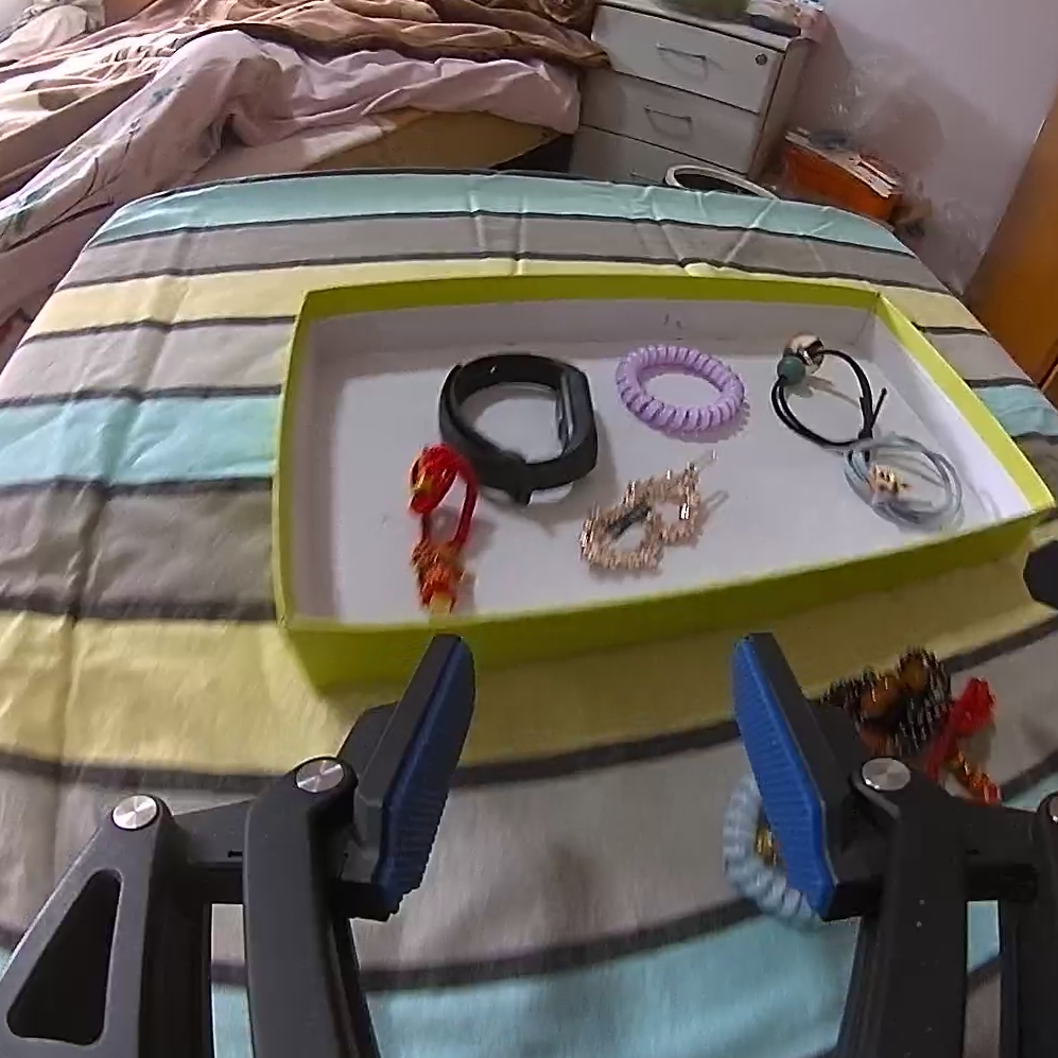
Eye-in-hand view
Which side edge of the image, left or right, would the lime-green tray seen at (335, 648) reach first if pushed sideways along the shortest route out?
left
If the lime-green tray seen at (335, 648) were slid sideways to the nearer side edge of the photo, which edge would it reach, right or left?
left
